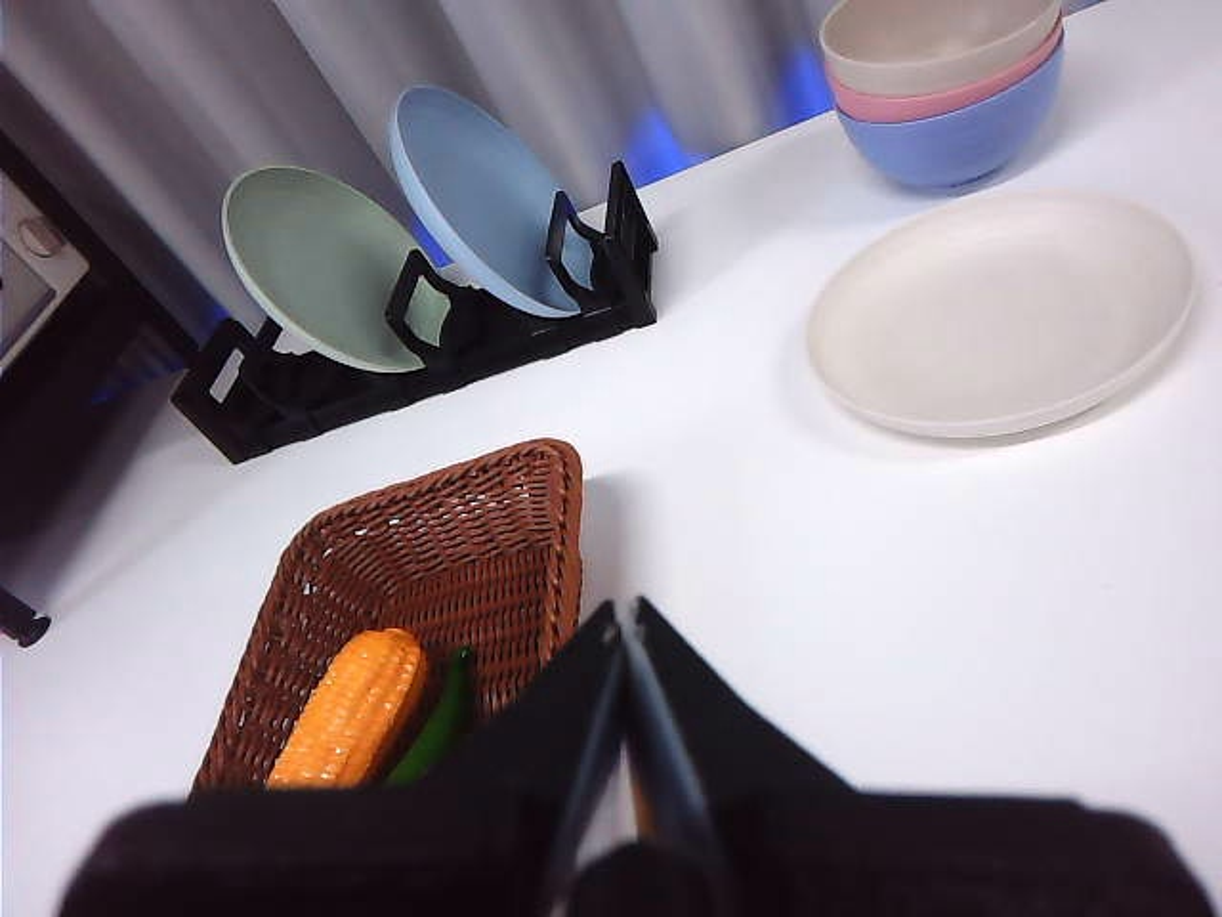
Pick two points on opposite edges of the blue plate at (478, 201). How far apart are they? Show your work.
Real size ≈ 19.1 cm
Edges: (401, 92), (576, 311)
Size in pixels = √((576 - 401)² + (311 - 92)²) = 280 px
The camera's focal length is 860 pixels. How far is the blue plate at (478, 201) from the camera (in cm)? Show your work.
Distance from the camera = focal length × real size / size in pixels = 860 × 19.1 / 280 = 58.7 cm
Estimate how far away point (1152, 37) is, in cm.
63.6
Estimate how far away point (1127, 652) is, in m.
0.345
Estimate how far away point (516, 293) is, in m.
0.587
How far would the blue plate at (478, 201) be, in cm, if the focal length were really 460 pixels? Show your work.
Distance from the camera = focal length × real size / size in pixels = 460 × 19.1 / 280 = 31.4 cm
